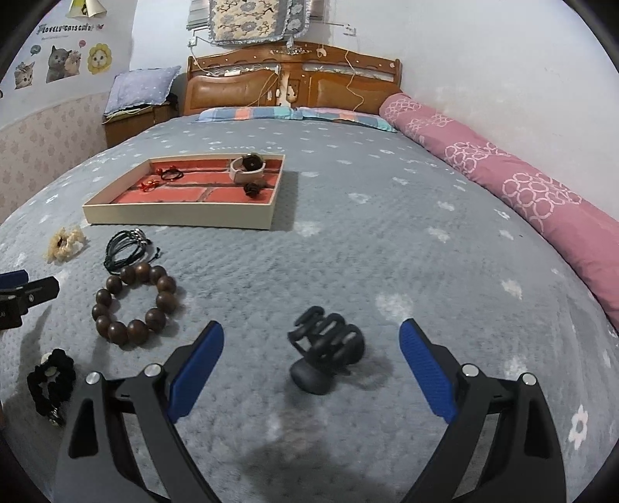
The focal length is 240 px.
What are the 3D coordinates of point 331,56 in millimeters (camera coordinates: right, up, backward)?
(166, 1580, -1419)

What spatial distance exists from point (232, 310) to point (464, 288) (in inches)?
9.52

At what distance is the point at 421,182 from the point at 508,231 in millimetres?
236

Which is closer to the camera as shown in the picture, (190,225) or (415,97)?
(190,225)

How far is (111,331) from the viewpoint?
0.443ft

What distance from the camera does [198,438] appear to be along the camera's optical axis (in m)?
0.101

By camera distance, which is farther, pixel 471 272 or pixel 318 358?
pixel 471 272

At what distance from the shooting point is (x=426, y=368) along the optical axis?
0.079 metres

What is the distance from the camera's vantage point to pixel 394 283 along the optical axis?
22.8 centimetres

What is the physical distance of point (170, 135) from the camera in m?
0.881

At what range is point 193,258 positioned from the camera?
0.236 meters

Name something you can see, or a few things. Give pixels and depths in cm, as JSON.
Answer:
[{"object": "grey bedspread", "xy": [348, 248], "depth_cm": 27.0}]

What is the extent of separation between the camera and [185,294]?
0.645ft

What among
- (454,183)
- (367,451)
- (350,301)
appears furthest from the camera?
(454,183)

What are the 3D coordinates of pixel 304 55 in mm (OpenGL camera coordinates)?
(-50, 1582, -1411)

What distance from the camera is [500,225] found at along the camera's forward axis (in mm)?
371

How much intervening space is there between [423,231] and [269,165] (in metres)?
0.325

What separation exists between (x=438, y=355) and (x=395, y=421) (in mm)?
79
